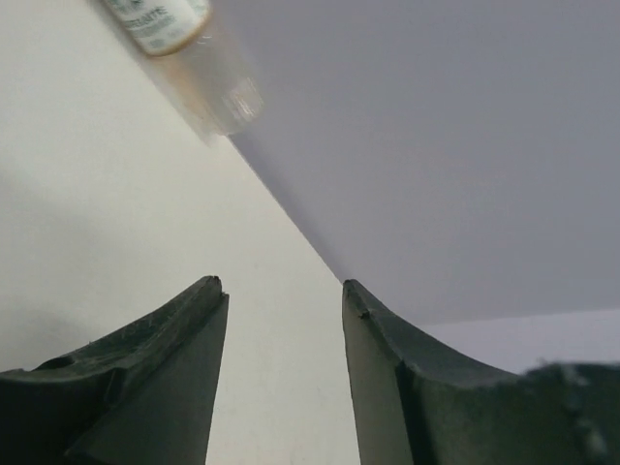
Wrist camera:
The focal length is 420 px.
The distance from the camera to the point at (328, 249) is 555 mm.
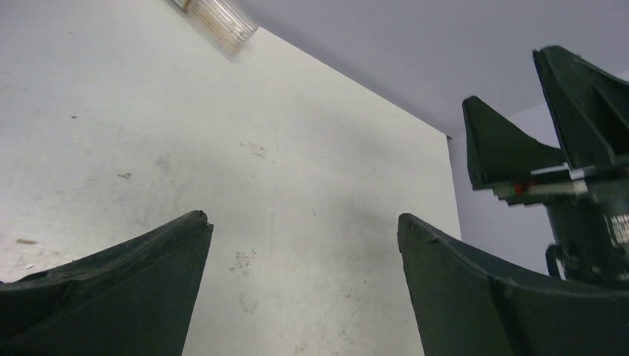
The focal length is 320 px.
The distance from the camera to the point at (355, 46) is 540 mm.
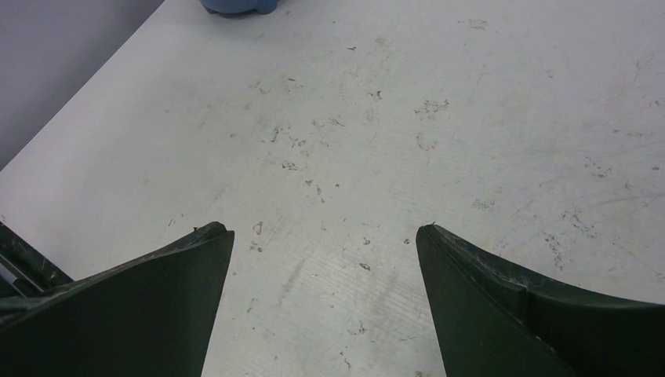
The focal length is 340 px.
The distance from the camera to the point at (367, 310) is 292 mm.
